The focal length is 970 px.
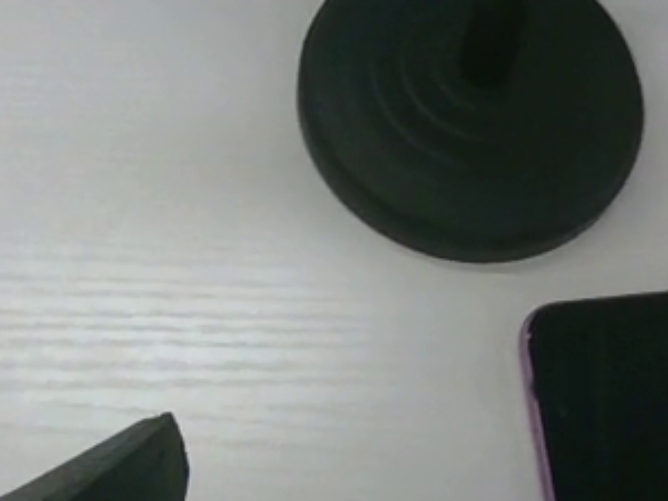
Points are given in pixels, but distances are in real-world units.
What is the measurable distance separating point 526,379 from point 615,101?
98mm

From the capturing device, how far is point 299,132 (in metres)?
0.311

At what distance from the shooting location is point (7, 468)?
0.267 m

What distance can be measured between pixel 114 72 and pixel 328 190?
0.076m

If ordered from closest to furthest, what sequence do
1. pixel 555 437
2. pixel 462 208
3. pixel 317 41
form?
pixel 555 437, pixel 462 208, pixel 317 41

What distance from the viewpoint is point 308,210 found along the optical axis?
0.986 feet

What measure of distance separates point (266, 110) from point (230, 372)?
86mm

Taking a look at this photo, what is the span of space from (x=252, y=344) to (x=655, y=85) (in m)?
0.164

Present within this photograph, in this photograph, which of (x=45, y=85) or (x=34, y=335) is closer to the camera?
(x=34, y=335)

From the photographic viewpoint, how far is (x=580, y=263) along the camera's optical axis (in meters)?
0.297

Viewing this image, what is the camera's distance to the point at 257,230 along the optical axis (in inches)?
11.70

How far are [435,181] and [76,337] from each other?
4.44 inches

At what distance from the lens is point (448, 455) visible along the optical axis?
0.893 feet

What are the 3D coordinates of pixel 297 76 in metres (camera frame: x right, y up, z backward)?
(-0.010, 0.055, -0.319)

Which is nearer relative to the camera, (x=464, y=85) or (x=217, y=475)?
(x=217, y=475)

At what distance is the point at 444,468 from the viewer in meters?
0.270

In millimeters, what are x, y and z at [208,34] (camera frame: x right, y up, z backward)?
(-39, 69, -323)

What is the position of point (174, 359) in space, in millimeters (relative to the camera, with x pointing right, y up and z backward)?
(-44, -32, -280)

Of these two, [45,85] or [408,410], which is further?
[45,85]

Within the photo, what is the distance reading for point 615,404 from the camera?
0.893 ft

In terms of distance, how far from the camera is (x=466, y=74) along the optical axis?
0.297 metres

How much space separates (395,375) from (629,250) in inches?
3.42

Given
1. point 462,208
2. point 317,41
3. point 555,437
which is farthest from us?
point 317,41
